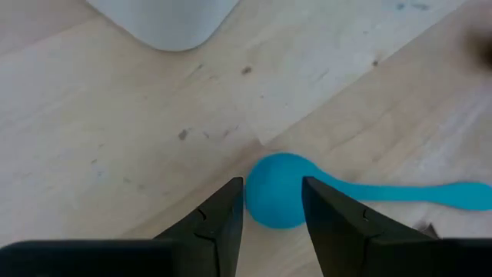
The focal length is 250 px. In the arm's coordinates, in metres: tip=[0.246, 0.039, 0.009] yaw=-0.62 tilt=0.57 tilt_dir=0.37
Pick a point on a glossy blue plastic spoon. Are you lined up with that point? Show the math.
Glossy blue plastic spoon: at (286, 191)
Going straight down, the gripper lands at: (265, 184)
Gap right in the picture: about 0.010 m
Gap up in the picture: about -0.003 m
Picture right, in the arm's axes = (cos(yaw), sin(yaw)) = (cos(-0.62), sin(-0.62)) = (0.814, -0.581)
Picture up, in the arm's axes = (-sin(yaw), cos(yaw)) = (0.581, 0.814)
Move = gap right * picture right + gap up * picture up = 0.010 * (0.814, -0.581) + (-0.003) * (0.581, 0.814) = (0.006, -0.008) m
Goal = tip + move = (0.246, 0.039) + (0.006, -0.008) = (0.252, 0.031) m
Length of the move = sqrt(0.006^2 + (-0.008)^2) = 0.010 m
Lined up (within 0.02 m)? 0.010 < 0.02, so yes
